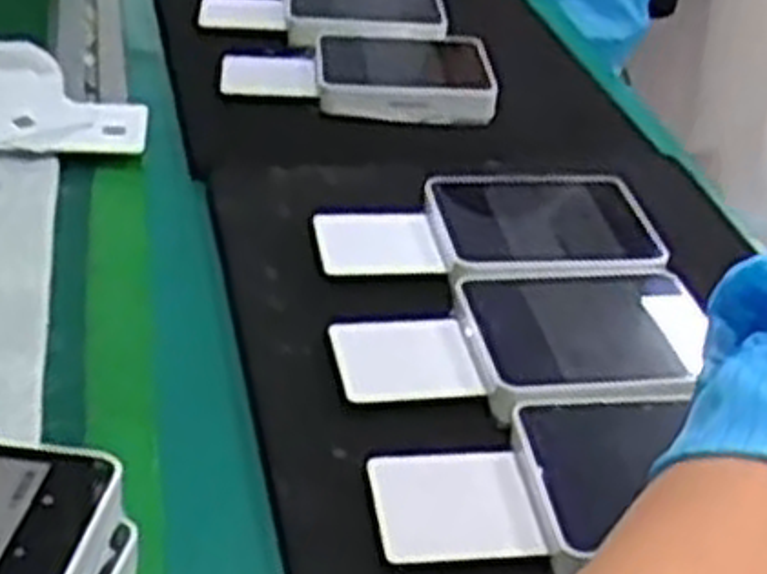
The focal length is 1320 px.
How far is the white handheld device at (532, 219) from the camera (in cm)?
59.8
